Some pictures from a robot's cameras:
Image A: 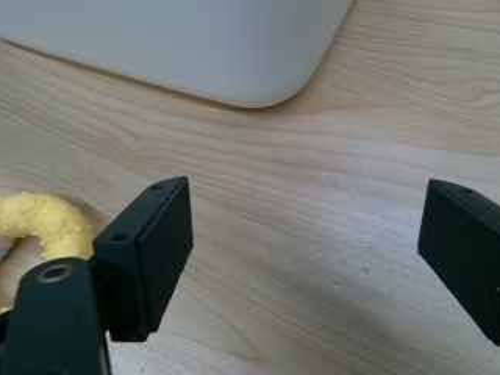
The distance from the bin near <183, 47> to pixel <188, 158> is 5 cm.
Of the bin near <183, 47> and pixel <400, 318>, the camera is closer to pixel <400, 318>.
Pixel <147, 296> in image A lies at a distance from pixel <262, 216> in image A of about 9 cm.
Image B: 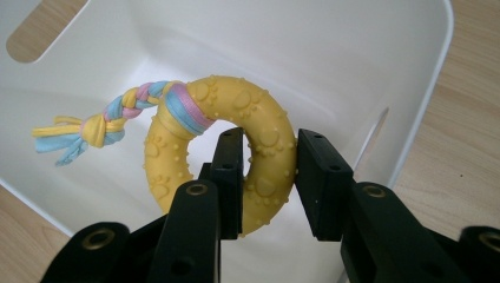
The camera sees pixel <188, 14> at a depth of 27 cm.
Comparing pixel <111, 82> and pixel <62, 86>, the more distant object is pixel <111, 82>.
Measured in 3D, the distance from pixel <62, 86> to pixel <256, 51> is 19 cm.
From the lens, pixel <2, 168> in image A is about 19 cm away.
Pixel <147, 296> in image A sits 7 cm from the camera.
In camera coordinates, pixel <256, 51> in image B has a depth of 26 cm.
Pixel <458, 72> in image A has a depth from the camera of 17 cm.
